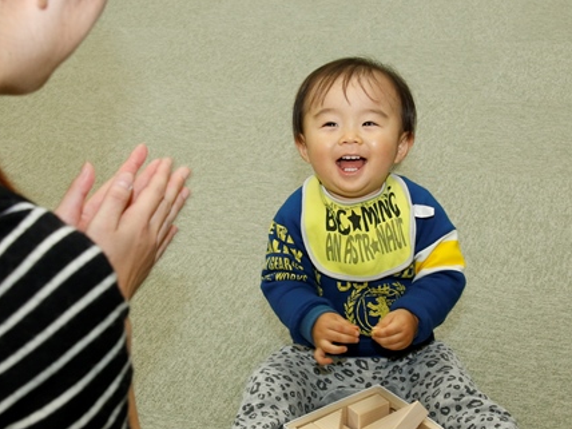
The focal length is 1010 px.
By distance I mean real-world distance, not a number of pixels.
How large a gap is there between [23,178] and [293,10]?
136 centimetres

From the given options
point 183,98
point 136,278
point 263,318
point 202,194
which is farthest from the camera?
point 183,98

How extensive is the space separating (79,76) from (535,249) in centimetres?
156

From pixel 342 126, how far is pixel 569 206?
0.90 meters

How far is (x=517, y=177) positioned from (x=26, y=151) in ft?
4.10

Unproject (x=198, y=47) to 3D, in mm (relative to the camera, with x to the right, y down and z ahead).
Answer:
(-279, -532, 3218)

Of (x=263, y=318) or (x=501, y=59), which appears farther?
(x=501, y=59)

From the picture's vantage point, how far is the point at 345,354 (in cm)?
167

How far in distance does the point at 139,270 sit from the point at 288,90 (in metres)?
1.94

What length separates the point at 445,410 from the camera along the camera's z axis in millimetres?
1585

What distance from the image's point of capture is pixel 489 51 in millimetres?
3062

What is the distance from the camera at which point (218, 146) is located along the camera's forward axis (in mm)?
2590

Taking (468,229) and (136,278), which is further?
(468,229)

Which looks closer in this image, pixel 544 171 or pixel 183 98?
pixel 544 171

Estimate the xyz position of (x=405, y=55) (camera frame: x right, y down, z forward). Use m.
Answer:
(0.36, -0.48, 3.08)

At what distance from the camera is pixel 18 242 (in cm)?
68

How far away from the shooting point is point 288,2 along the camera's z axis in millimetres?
3583

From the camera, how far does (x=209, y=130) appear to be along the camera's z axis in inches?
105

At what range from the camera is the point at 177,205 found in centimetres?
107

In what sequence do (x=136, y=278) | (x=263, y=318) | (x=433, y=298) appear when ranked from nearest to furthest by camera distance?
(x=136, y=278) → (x=433, y=298) → (x=263, y=318)

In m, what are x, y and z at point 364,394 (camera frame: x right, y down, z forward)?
(0.12, 0.29, 1.59)

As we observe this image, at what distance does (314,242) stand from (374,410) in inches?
11.0

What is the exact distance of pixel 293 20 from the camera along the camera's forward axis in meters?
3.40
